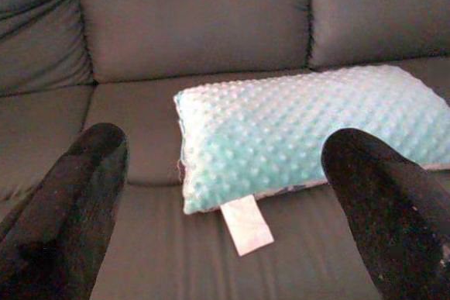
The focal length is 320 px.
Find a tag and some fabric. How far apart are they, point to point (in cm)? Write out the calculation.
Tag: at (248, 227), depth ≈ 40.1 cm
Fabric: at (167, 19), depth ≈ 68.8 cm
Difference in the image plane ≈ 38.7 cm
Depth difference = 68.8 - 40.1 = 28.7 cm
Straight-line distance = √(difference in the image plane² + depth difference²) = √(38.7² + 28.7²) = 48.2 cm
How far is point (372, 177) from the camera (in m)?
0.076
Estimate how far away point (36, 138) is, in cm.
57.9
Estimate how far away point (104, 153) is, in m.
0.080
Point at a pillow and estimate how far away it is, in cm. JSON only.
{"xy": [255, 134], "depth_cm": 43.3}
